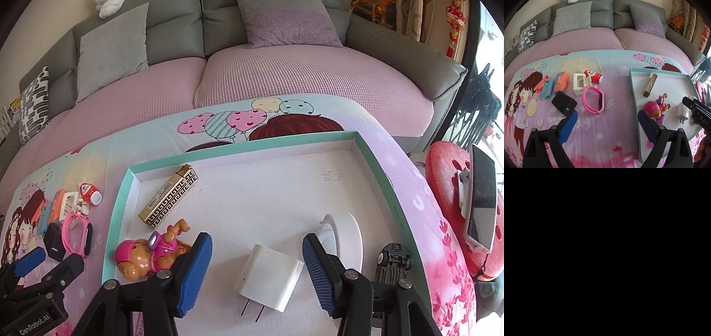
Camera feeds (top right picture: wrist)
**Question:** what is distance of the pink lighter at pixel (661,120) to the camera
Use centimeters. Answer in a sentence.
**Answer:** The pink lighter at pixel (661,120) is at a depth of 13.4 centimeters.

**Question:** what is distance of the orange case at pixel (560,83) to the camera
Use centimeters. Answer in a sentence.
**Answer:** The orange case at pixel (560,83) is at a depth of 18.5 centimeters.

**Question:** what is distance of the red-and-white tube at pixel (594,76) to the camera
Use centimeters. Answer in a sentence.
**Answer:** The red-and-white tube at pixel (594,76) is at a depth of 20.3 centimeters.

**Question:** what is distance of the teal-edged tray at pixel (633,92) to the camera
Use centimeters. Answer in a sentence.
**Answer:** The teal-edged tray at pixel (633,92) is at a depth of 16.9 centimeters.

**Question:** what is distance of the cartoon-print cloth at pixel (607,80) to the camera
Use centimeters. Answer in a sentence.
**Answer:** The cartoon-print cloth at pixel (607,80) is at a depth of 21.7 centimeters.

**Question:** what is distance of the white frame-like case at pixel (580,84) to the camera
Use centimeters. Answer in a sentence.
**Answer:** The white frame-like case at pixel (580,84) is at a depth of 18.2 centimeters.

